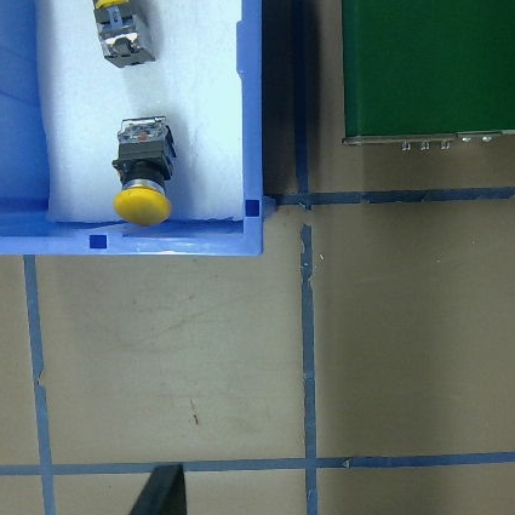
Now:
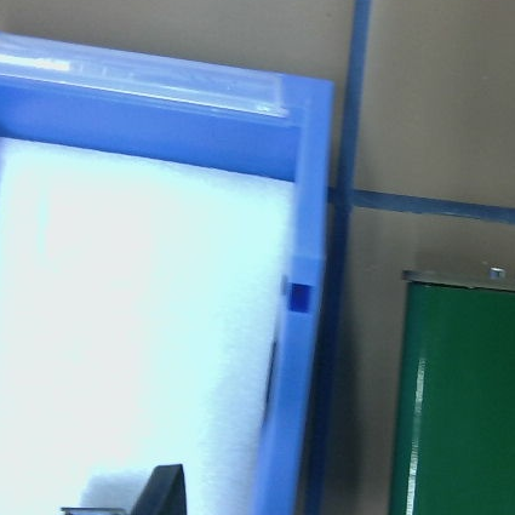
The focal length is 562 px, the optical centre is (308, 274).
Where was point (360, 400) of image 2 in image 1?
[324, 54]
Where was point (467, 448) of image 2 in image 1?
[389, 29]
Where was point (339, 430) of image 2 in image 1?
[312, 79]
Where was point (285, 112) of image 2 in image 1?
out of view
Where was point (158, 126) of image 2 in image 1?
out of view
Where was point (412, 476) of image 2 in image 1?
[354, 54]
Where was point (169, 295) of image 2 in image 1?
out of view
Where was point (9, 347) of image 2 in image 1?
[69, 29]
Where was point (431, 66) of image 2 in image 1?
out of view
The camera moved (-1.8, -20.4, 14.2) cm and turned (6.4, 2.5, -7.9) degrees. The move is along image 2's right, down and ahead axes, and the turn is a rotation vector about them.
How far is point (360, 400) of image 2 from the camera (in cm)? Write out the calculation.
Match in image 1: (324, 54)
Lens distortion: small
With the camera's turn undone = (324, 54) rotated by (-6.4, -2.5, 7.9) degrees = (324, 126)
Disparity in y = 126 - 400 = -274 px
Pixels from centre = 126 - 274 = -148 px
Depth = (focal length × move down - pixels from centre × move ahead) / disparity = (562 × (-20.4) - (-148) × 14.2) / (-274) = (-11464.8 - (-2101.6)) / (-274) = -9363.2 / (-274) = 34.2 cm
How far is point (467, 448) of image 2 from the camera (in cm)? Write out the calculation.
Match in image 1: (389, 29)
Lens distortion: small
With the camera's turn undone = (389, 29) rotated by (-6.4, -2.5, 7.9) degrees = (389, 113)
Disparity in y = 113 - 448 = -335 px
Pixels from centre = 113 - 274 = -161 px
Depth = (focal length × move down - pixels from centre × move ahead) / disparity = (562 × (-20.4) - (-161) × 14.2) / (-335) = (-11464.8 - (-2286.2)) / (-335) = -9178.6 / (-335) = 27.4 cm
